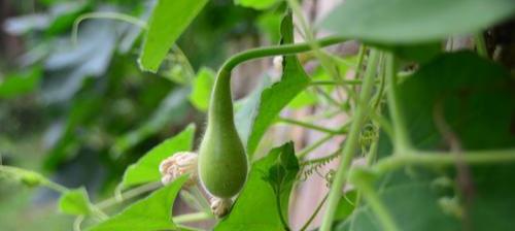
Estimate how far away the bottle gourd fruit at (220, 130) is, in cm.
38.8
